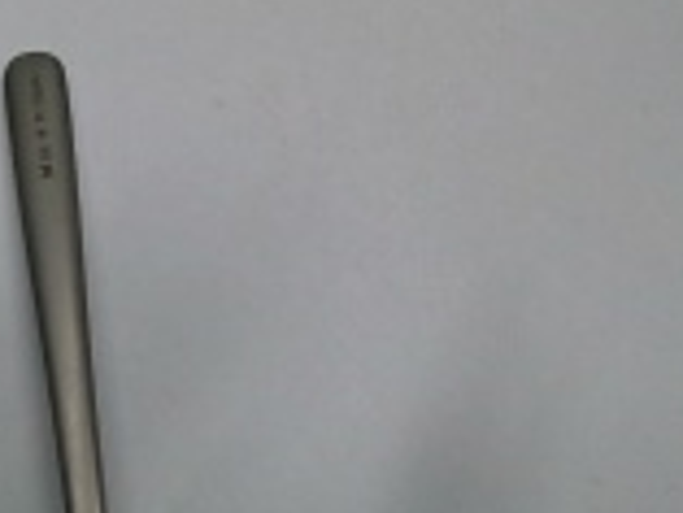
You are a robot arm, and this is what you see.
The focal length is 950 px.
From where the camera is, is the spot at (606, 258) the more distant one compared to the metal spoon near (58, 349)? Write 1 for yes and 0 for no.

1

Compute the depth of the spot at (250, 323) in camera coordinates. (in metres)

Approx. 0.17 m

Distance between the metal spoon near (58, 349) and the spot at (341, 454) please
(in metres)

Approx. 0.05 m

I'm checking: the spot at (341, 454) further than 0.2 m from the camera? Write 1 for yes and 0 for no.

0

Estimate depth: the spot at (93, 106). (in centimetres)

Approx. 19 cm

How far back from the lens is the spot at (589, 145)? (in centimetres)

Approx. 21 cm

